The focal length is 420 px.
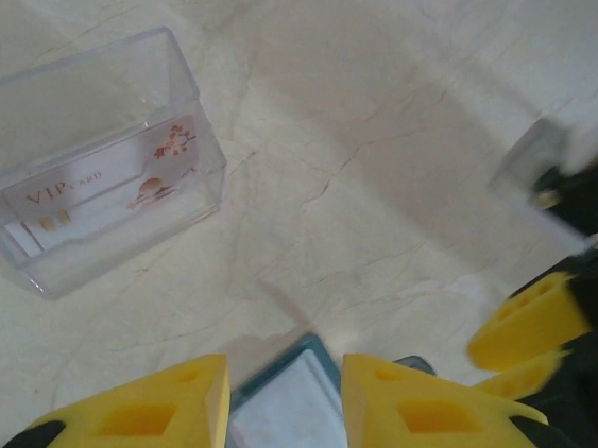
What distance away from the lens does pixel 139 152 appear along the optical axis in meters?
0.188

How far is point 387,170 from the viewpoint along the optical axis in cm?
30.5

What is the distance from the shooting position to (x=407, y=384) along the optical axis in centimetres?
7.4

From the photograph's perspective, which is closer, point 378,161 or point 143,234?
point 143,234

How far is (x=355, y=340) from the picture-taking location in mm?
277

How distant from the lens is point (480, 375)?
32.1cm

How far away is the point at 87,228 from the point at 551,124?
209mm

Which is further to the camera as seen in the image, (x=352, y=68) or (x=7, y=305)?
(x=352, y=68)

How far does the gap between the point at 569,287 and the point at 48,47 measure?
0.919 feet

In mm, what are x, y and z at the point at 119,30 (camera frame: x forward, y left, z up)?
(233, 104, 112)

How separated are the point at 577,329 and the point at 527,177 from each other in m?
0.094

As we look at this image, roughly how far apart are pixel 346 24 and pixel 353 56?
25mm

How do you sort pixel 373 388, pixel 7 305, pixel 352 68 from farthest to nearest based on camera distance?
pixel 352 68
pixel 7 305
pixel 373 388

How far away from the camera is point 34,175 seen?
0.162 meters

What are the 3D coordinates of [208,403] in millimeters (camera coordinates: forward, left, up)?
(71, 16, -31)

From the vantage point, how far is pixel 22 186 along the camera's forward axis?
0.530ft

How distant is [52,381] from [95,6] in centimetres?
20.4

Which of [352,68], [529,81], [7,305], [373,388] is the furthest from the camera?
[529,81]

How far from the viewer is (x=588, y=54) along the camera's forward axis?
0.435m

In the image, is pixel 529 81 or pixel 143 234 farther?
pixel 529 81

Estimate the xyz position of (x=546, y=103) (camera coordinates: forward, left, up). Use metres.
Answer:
(0.395, -0.231, 0.113)

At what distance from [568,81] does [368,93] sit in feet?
0.802

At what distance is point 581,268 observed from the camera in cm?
18.5
